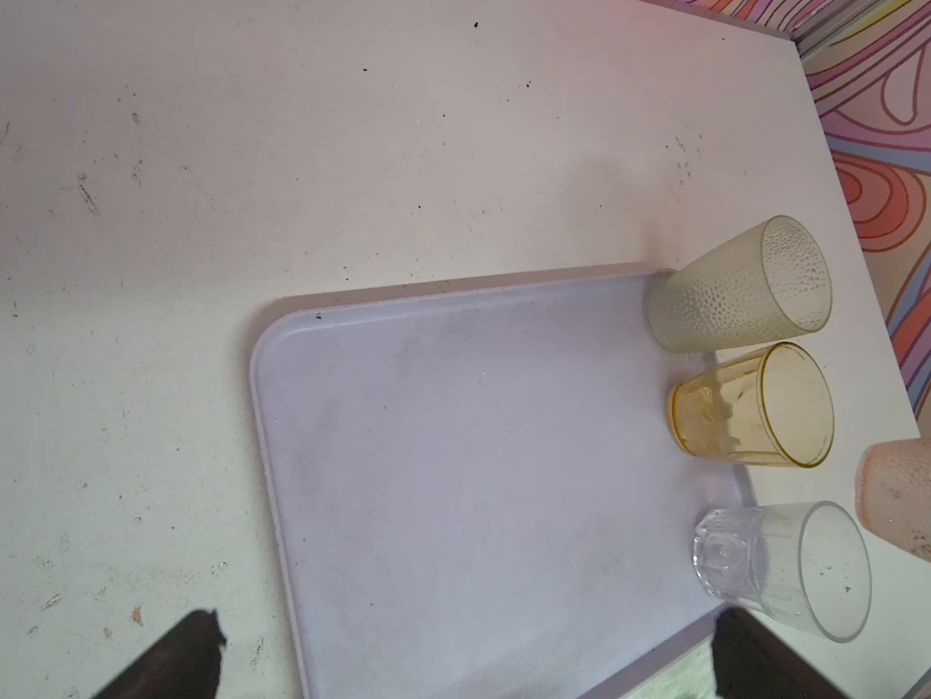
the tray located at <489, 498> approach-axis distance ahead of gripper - 0.20 m
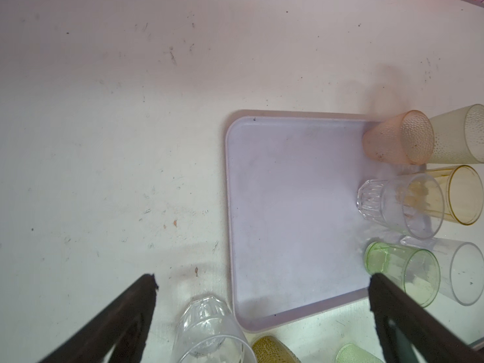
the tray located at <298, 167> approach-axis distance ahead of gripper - 0.23 m
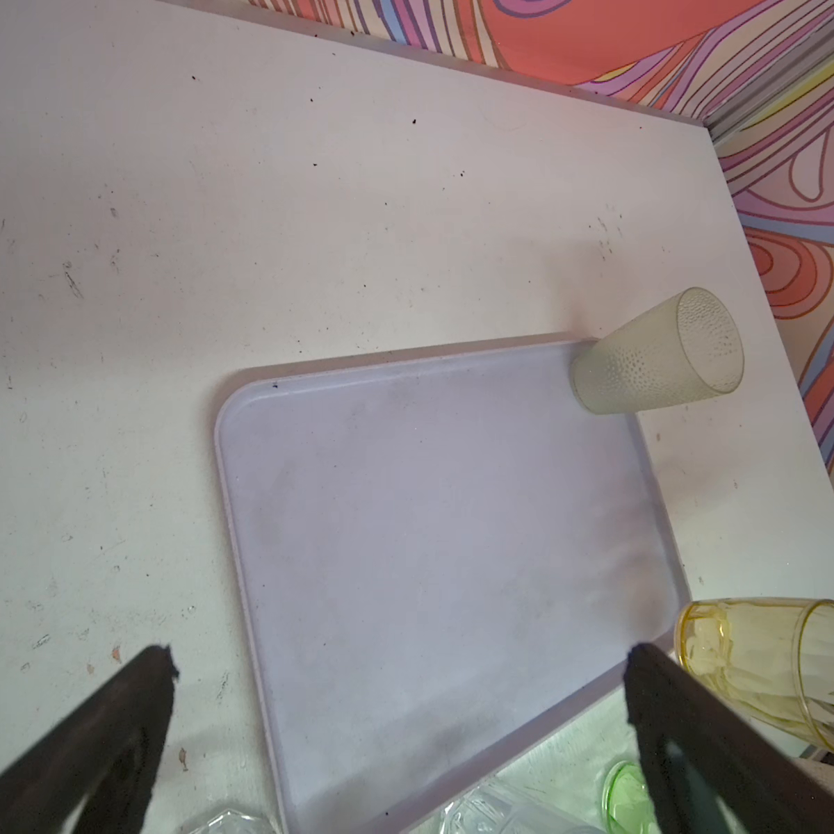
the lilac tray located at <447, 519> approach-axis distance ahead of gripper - 0.21 m
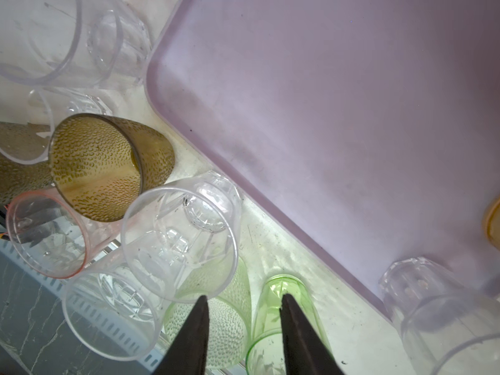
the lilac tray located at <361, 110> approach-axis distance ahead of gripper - 0.13 m
